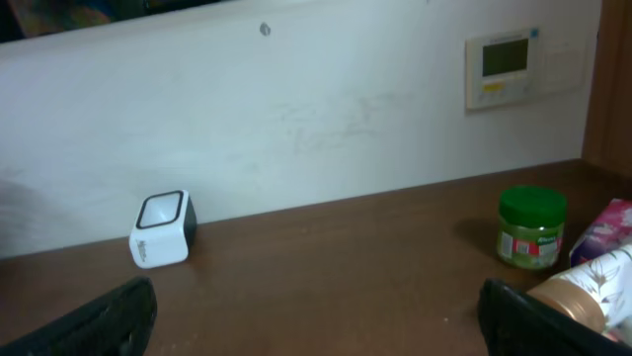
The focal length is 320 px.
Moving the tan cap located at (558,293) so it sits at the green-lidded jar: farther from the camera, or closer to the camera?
farther

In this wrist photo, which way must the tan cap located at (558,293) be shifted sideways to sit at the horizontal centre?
left

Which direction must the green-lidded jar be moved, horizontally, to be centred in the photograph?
left

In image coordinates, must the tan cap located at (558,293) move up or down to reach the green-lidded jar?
up

